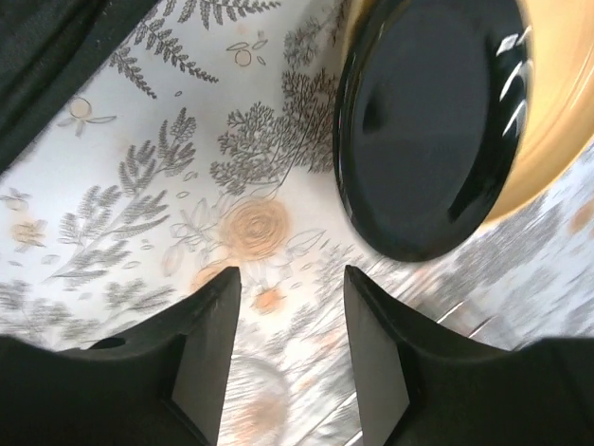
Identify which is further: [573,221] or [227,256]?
[573,221]

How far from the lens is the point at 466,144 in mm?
203

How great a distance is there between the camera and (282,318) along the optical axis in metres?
0.255

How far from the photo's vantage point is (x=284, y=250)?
0.228m

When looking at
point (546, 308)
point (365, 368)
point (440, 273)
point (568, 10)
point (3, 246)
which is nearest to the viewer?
point (365, 368)

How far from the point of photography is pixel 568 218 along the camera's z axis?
1.079 feet

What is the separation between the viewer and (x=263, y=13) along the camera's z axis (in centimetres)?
16.3

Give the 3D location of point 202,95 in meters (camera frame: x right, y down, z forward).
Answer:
(-0.043, -0.058, 0.170)

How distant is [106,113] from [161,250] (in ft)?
0.240

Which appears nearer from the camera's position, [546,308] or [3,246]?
[3,246]

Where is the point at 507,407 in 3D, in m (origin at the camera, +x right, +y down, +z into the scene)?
(0.023, 0.020, 0.040)

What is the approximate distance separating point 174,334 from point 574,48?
0.277 meters

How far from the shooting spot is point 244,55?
0.553 feet

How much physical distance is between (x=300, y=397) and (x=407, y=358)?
0.269 m

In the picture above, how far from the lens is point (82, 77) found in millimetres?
150

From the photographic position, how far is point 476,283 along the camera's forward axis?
322 millimetres

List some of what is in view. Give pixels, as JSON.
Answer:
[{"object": "black plate", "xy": [427, 119]}]

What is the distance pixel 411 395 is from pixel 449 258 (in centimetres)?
25.1
